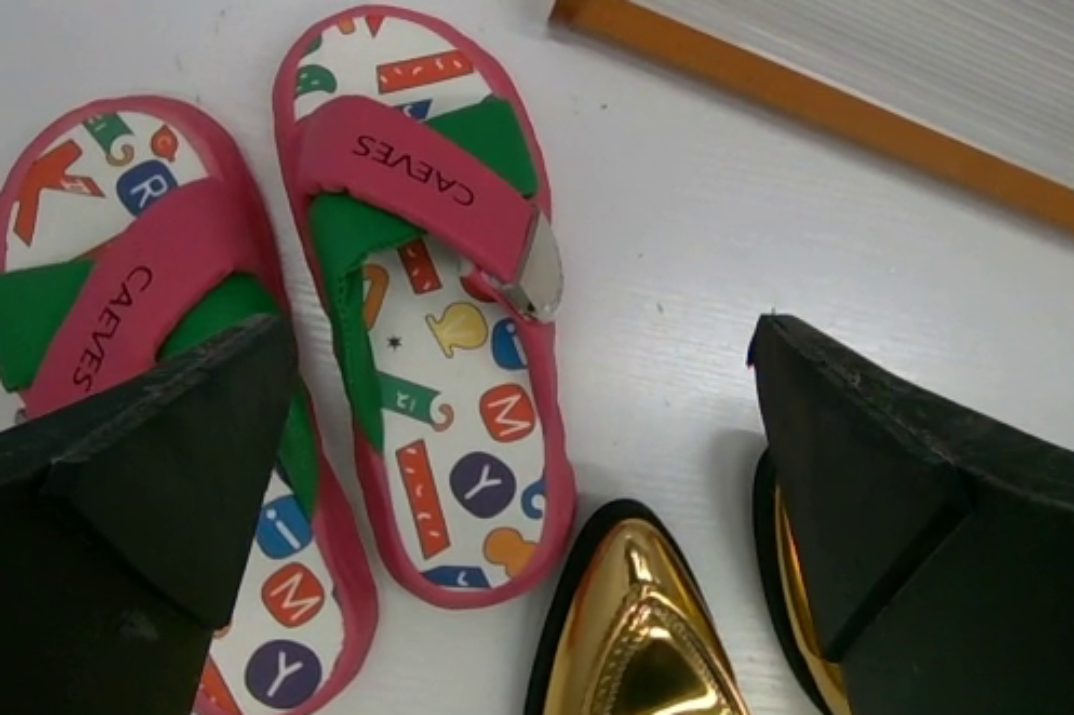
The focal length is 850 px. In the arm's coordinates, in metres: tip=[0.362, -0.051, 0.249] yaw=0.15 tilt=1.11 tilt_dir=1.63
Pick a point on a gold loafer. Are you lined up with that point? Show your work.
Gold loafer: pixel (632, 668)
Where the gripper would land if lowered straight down: (456, 381)
Error right in the image ≈ 0.069 m
Error up in the image ≈ -0.110 m
Image right, in the arm's axes = (cos(yaw), sin(yaw)) = (cos(0.15), sin(0.15)) = (0.989, 0.149)
Image up, in the arm's axes = (-sin(yaw), cos(yaw)) = (-0.149, 0.989)
Move = error right × image right + error up × image up = 0.069 × (0.989, 0.149) + (-0.110) × (-0.149, 0.989) = (0.085, -0.099) m
Goal = tip + move = (0.362, -0.051) + (0.085, -0.099) = (0.447, -0.150) m
Distance to move = √(0.085² + (-0.099)²) = 0.130 m
Lined up (within 0.02 m)? 0.130 ≥ 0.02, so no
